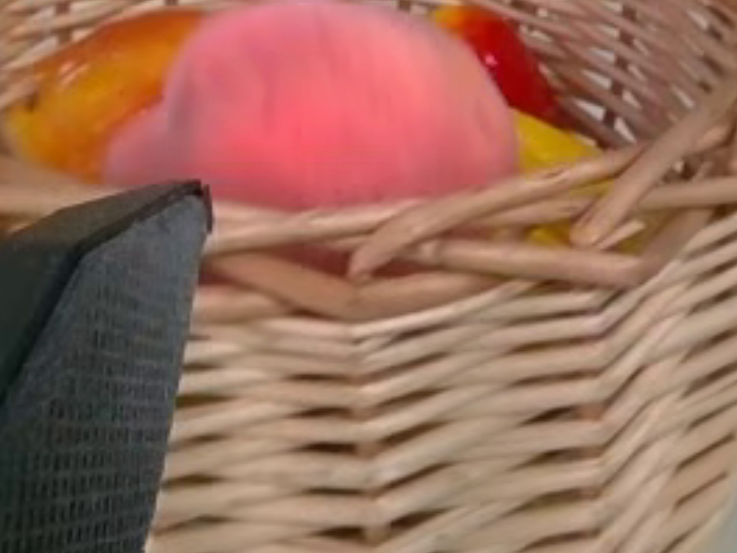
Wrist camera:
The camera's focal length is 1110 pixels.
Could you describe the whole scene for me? A close-up view shows a light brown wicker basket holding a rounded pink fruit, likely a peach, with orange-yellow, red and yellow items around it. A dark, textured gripper finger reaches in from the lower left, in front of the basket's woven side.
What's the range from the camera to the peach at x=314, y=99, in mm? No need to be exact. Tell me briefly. 175 mm.
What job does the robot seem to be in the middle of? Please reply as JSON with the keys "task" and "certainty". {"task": "picking up fruit from a wicker basket or placing it there", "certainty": "medium"}
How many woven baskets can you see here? Just one basket.
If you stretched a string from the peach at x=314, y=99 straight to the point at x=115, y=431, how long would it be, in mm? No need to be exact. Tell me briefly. roughly 98 mm
